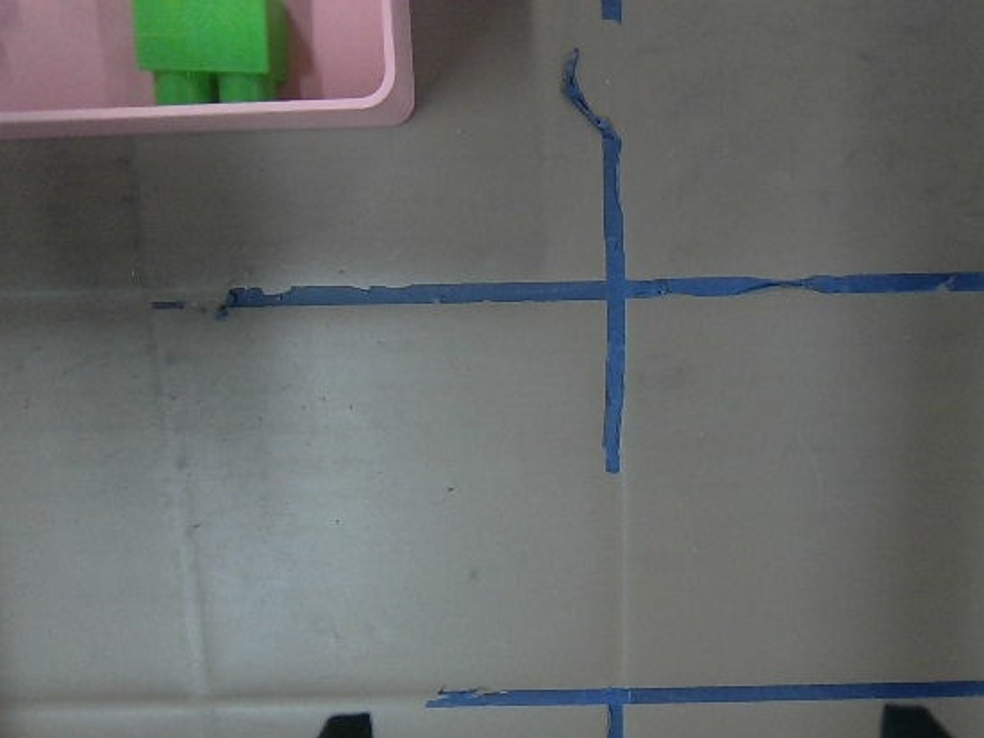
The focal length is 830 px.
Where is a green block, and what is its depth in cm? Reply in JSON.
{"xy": [202, 50], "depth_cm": 39.3}
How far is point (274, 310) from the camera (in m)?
0.452
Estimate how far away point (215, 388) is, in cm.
46.1
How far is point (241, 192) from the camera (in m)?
0.440
